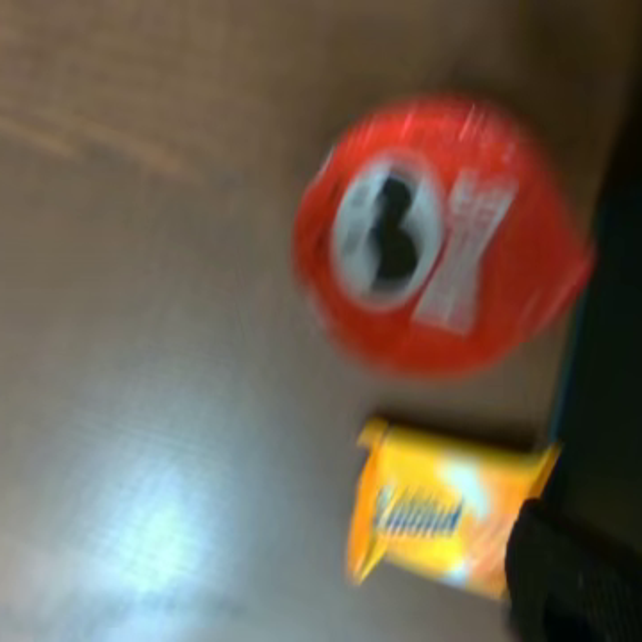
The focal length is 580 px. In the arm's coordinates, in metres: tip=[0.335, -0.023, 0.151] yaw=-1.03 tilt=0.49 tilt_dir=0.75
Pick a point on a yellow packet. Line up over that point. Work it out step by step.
Yellow packet: pixel (444, 489)
Going straight down, the gripper lands at: (275, 406)
Gap right in the image ≈ 0.067 m
Gap up in the image ≈ -0.027 m
Image right, in the arm's axes = (cos(yaw), sin(yaw)) = (cos(-1.03), sin(-1.03)) = (0.515, -0.857)
Image up, in the arm's axes = (-sin(yaw), cos(yaw)) = (0.857, 0.515)
Move = gap right × image right + gap up × image up = 0.067 × (0.515, -0.857) + (-0.027) × (0.857, 0.515) = (0.011, -0.071) m
Target = tip + move = (0.335, -0.023) + (0.011, -0.071) = (0.346, -0.094) m
Length of the move = √(0.011² + (-0.071)²) = 0.072 m
Lined up before the move (within 0.02 m)? 0.072 ≥ 0.02, so no
